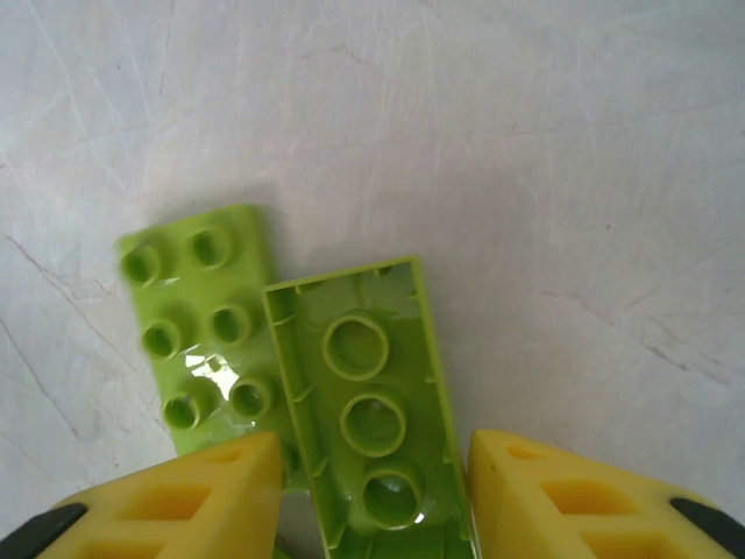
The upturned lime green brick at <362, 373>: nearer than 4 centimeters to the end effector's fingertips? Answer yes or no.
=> Yes.
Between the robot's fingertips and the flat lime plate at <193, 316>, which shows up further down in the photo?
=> The robot's fingertips.
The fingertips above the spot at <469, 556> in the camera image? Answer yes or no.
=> Yes.
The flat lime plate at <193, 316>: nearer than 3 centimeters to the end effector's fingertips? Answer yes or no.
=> No.
